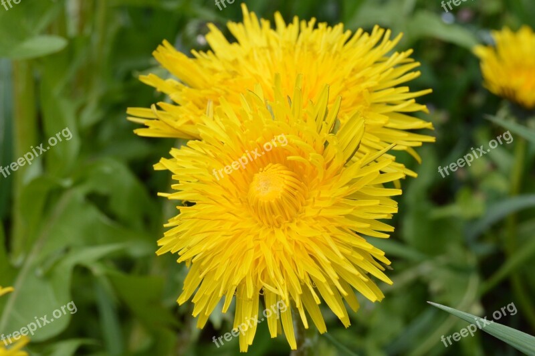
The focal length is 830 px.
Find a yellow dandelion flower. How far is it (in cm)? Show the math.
Position in the image: (288, 60)
Edge pixels: (141, 76), (430, 90)
Size in pixels = √((430 - 141)² + (90 - 76)²) = 289 px
True size ≈ 4.6 cm
Depth = focal length × true size / size in pixels = 830 × 4.6 / 289 = 13.2 cm
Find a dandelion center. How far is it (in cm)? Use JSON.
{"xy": [275, 195], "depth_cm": 12.0}
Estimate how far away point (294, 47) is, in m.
0.14
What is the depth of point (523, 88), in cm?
18.2
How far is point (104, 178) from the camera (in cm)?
17.9
